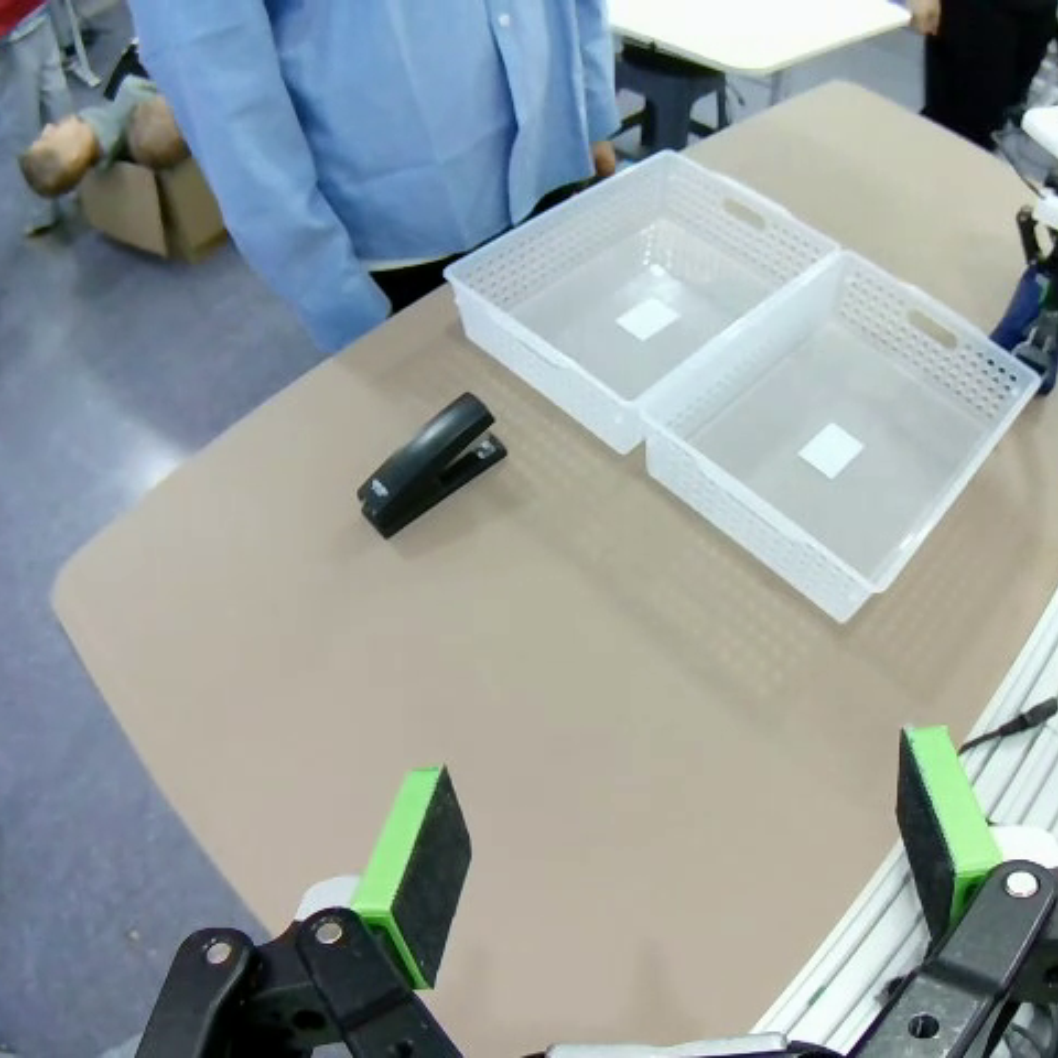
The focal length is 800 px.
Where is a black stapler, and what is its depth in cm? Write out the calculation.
Position in the image: (450, 450)
Endpoints: (364, 515), (493, 419)
Apparent size = √((493 - 364)² + (515 - 419)²) = 161 px
Real size ≈ 11.7 cm
Depth = focal length · real size / apparent size = 800 · 11.7 / 161 = 58.1 cm
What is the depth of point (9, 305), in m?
2.011
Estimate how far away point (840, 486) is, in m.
0.627
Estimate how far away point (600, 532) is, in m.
0.593
